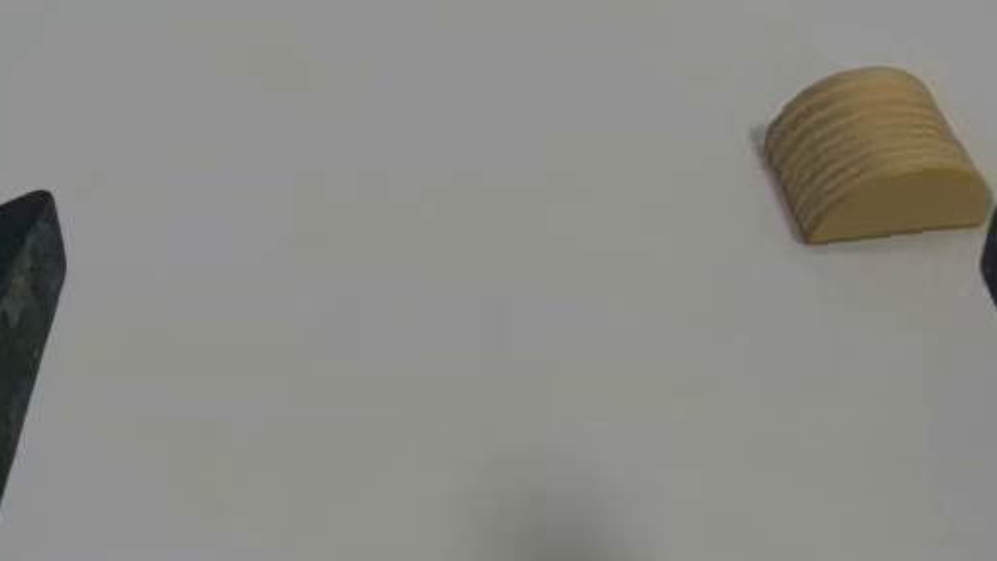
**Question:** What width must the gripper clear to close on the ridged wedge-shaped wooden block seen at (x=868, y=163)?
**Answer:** Around 3.5cm, I'd say.

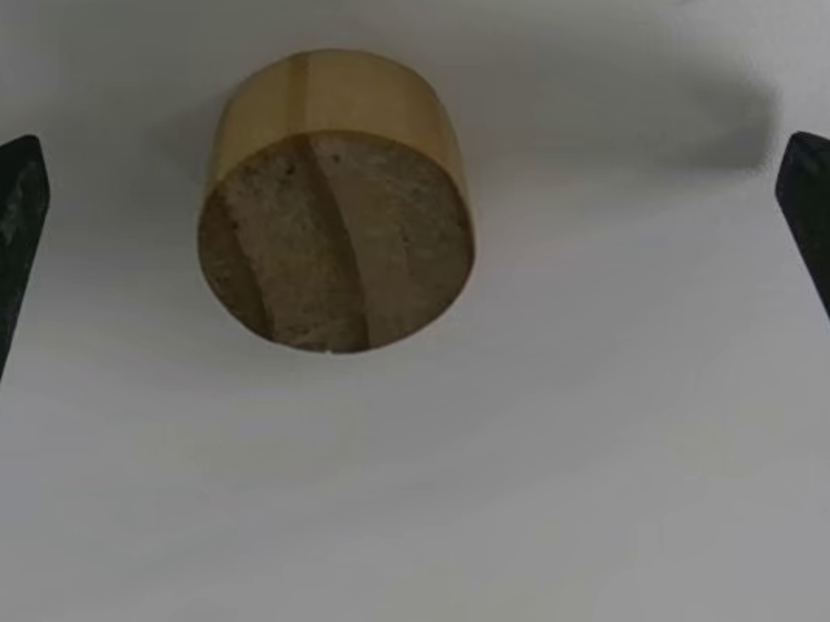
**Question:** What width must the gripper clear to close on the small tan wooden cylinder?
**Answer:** Around 2.9cm, I'd say.

